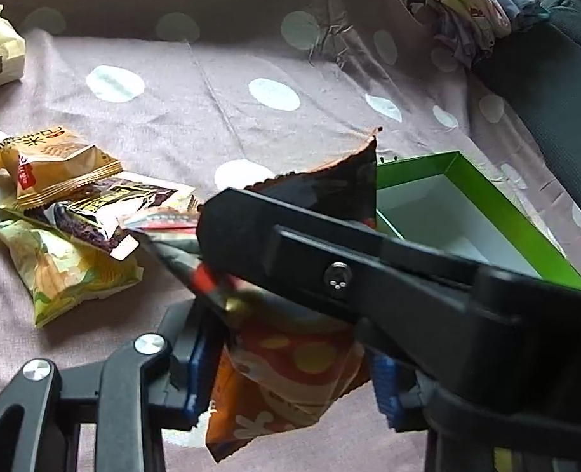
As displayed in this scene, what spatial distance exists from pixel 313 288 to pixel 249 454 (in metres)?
0.175

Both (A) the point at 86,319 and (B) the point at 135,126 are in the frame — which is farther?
(B) the point at 135,126

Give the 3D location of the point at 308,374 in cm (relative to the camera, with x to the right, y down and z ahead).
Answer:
(0.4, 3.6, 9.5)

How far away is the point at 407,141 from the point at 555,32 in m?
0.680

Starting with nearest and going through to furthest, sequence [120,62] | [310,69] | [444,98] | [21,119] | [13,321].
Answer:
[13,321] < [21,119] < [120,62] < [310,69] < [444,98]

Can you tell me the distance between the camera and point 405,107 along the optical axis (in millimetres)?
620

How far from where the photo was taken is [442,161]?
1.283ft

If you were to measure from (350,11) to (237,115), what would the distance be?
1.180 feet

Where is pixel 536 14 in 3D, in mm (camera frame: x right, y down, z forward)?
(637, -540, 728)

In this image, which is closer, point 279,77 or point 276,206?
point 276,206

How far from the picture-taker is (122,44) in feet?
1.393

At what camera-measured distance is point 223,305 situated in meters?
0.086

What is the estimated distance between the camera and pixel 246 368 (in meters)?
0.093

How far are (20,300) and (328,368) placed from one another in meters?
0.204

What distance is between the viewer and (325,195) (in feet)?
0.345

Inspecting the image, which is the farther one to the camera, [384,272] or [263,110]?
[263,110]

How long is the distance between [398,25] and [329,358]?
754mm

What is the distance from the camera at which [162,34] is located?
0.478 m

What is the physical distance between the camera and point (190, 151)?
0.346 m

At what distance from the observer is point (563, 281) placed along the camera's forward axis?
33.4 cm

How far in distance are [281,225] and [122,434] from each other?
5.1 cm

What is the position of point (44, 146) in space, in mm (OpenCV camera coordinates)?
(-181, -58, 238)

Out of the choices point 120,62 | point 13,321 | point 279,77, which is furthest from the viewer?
point 279,77
